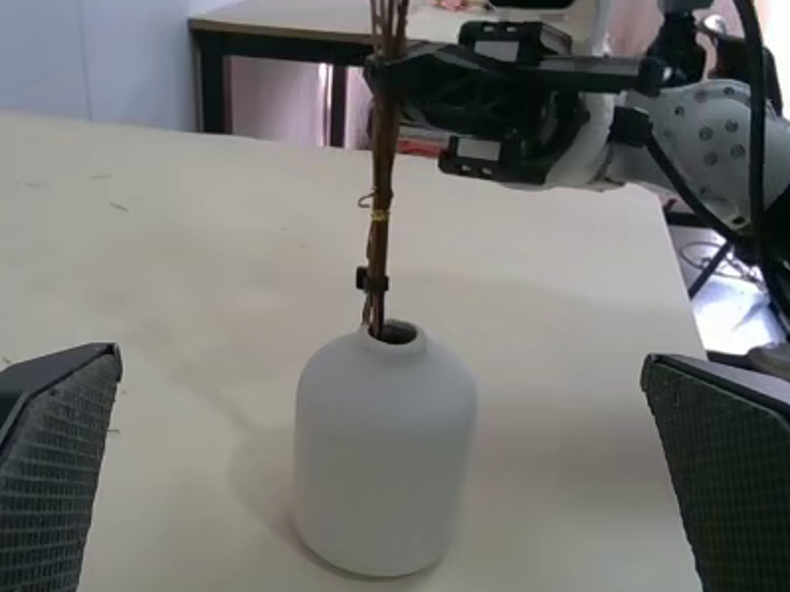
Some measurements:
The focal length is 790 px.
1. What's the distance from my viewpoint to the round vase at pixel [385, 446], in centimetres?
Looks like 28.6 cm.
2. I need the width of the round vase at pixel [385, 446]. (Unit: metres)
0.068 m wide.
